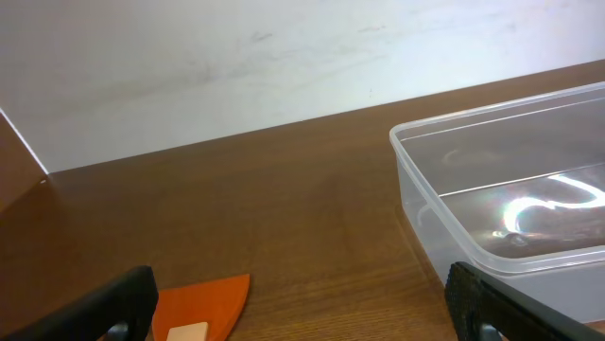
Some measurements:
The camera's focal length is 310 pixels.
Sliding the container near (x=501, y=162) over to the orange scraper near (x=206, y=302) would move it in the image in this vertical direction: down.
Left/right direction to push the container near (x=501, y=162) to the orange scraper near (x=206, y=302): left.
